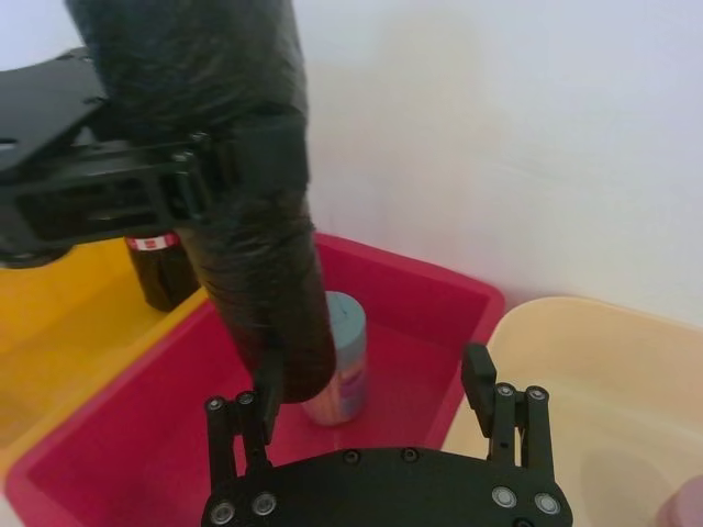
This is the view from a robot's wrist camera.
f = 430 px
How far does the camera sit from point (371,356)? [millimetres] -> Looks like 331mm.
Which is the far one, point (82,179) or point (527,329)? -> point (527,329)
Which is farther away in this picture, point (283,227) or point (668,43)? -> Point (668,43) is the more distant one.
Check which of point (577,247) and point (100,246) is farther from the camera. -> Farther: point (100,246)
How far apart, point to point, are point (668,43) and point (371,356)? [millimetres] -> Around 252mm, point to point.
